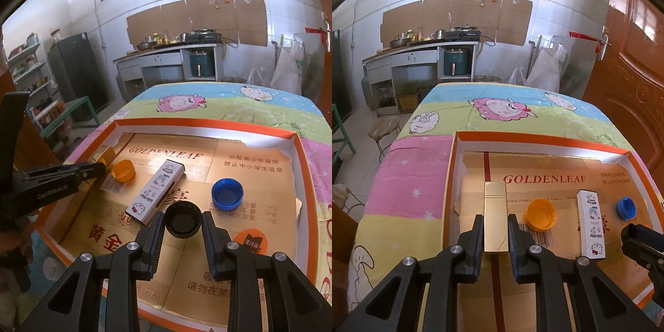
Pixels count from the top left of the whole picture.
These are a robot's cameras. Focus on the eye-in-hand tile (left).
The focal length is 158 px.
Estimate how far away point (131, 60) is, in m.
1.339
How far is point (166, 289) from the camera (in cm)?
10.7
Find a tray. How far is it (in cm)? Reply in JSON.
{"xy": [305, 163], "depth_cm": 13.6}
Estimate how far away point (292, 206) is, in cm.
13.0
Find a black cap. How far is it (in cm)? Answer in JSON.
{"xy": [183, 221], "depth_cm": 12.2}
